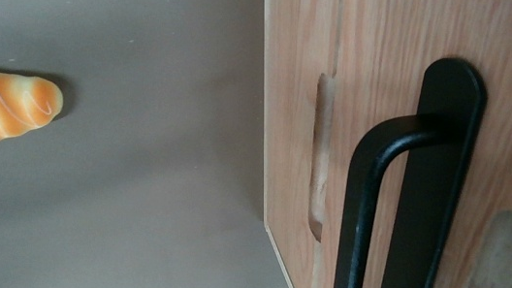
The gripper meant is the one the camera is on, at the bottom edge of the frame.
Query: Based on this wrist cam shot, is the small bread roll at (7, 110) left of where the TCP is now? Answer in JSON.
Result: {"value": true}
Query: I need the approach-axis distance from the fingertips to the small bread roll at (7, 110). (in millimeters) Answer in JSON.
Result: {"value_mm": 153}
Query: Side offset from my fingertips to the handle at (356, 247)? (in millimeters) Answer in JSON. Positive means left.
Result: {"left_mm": -43}
